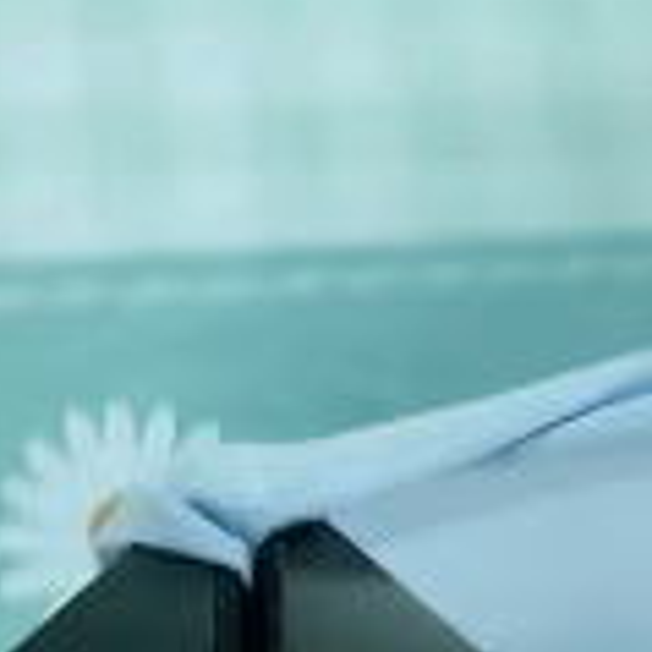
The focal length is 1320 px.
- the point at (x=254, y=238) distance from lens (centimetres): 60.7
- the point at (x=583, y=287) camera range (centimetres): 64.2
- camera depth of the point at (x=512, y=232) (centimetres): 64.1
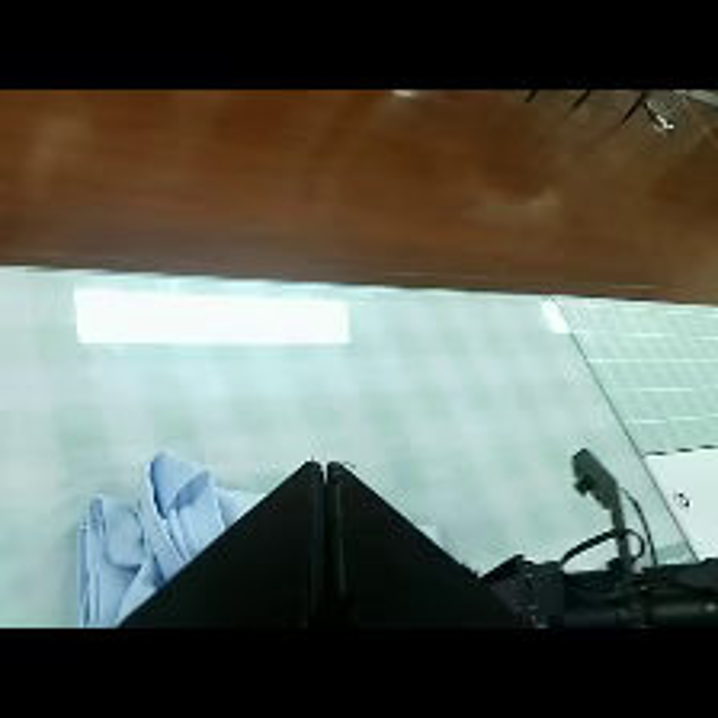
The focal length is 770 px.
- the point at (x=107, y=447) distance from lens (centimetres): 60.7
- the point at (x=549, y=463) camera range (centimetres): 88.9
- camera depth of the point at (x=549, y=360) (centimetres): 100.6
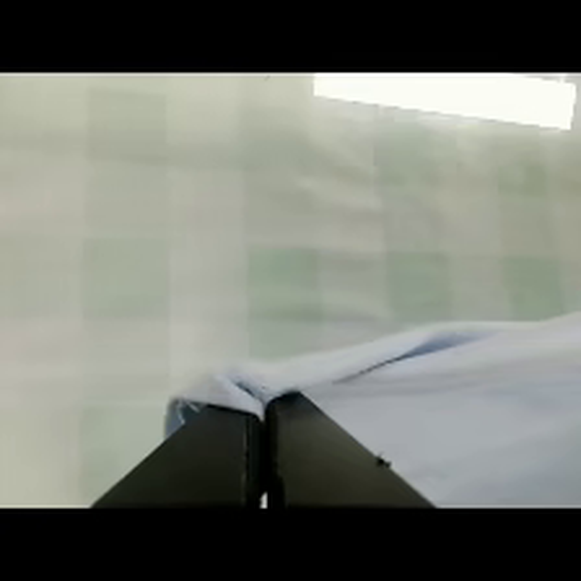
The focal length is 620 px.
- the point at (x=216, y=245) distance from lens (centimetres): 31.6
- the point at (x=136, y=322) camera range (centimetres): 29.5
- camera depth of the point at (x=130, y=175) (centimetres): 31.2
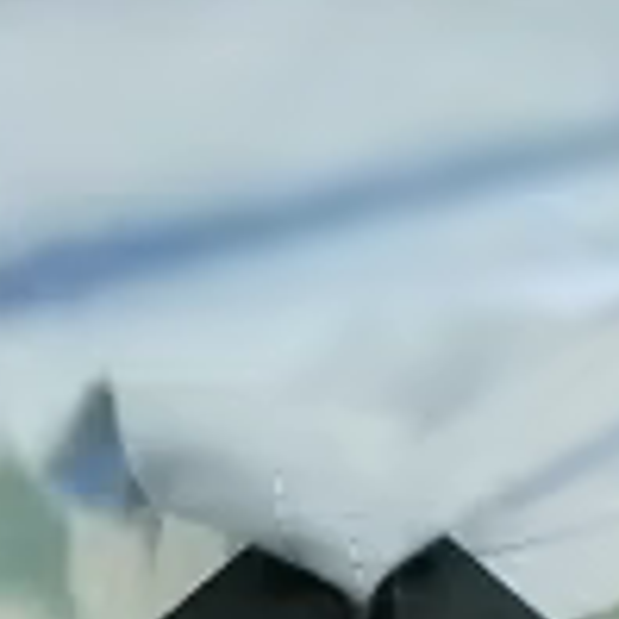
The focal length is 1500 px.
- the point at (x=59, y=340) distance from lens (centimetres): 22.8
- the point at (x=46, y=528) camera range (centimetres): 23.7
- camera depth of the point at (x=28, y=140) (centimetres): 21.5
